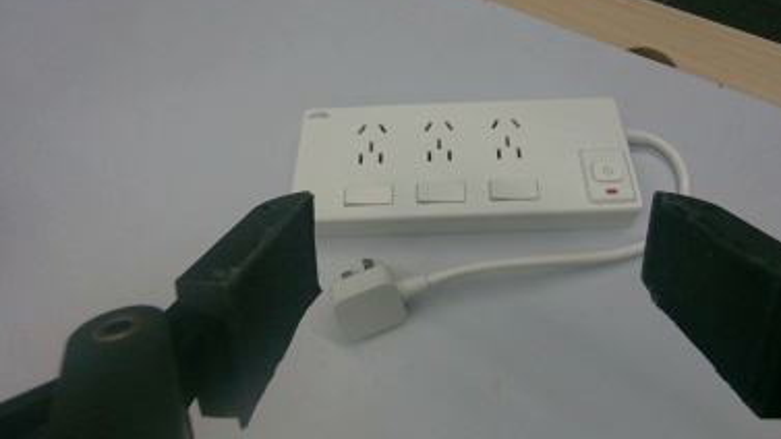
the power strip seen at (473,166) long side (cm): 20.8
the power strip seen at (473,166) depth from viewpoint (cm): 28.0
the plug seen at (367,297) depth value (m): 0.234
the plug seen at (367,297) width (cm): 3.6
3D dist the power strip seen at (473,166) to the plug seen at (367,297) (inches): 4.0
